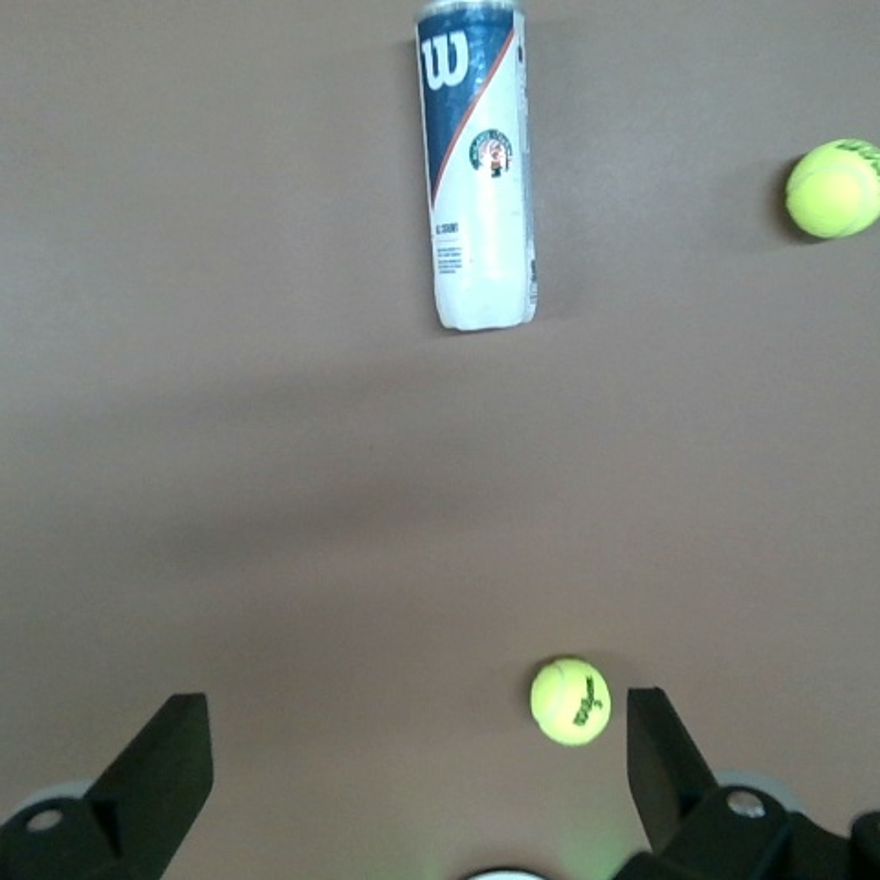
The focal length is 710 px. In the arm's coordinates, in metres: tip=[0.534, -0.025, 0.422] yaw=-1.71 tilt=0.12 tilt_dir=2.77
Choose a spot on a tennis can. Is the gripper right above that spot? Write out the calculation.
Tennis can: at (475, 165)
Where the gripper would land: (461, 398)
Error right in the image ≈ 0.013 m
Error up in the image ≈ 0.167 m
Image right, in the arm's axes = (cos(yaw), sin(yaw)) = (cos(-1.71), sin(-1.71)) = (-0.139, -0.990)
Image up, in the arm's axes = (-sin(yaw), cos(yaw)) = (0.990, -0.139)
Move = error right * image right + error up * image up = 0.013 * (-0.139, -0.990) + 0.167 * (0.990, -0.139) = (0.164, -0.036) m
Target = tip + move = (0.534, -0.025) + (0.164, -0.036) = (0.698, -0.061) m
Length of the move = sqrt(0.164^2 + (-0.036)^2) = 0.168 m
Lined up (within 0.02 m)? 0.168 >= 0.02, so no
